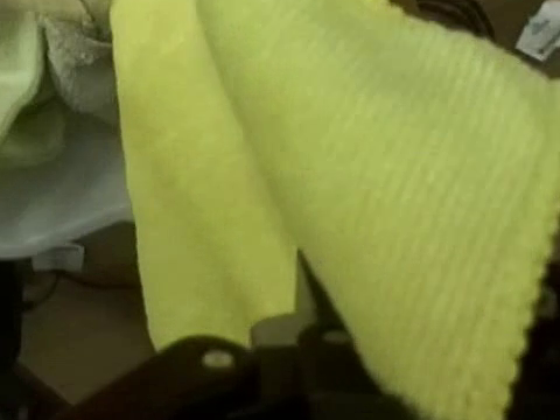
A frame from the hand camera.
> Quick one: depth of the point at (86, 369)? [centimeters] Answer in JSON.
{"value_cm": 125.4}
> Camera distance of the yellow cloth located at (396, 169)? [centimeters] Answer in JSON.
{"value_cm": 12.4}
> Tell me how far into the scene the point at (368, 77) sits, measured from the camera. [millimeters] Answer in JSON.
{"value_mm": 133}
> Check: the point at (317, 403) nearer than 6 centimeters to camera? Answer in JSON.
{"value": false}
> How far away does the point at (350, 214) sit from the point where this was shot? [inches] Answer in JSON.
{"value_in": 4.9}
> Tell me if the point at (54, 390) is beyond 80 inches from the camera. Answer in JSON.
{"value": false}
